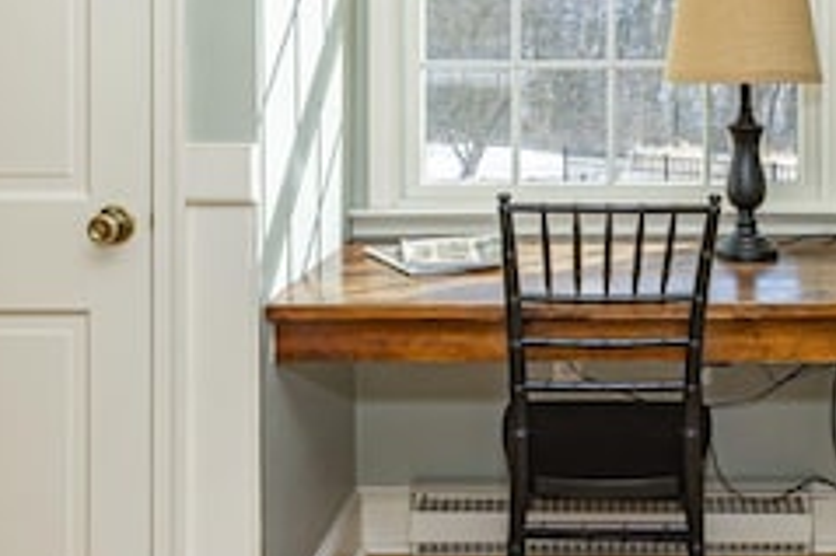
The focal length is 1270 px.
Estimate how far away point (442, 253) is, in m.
2.71
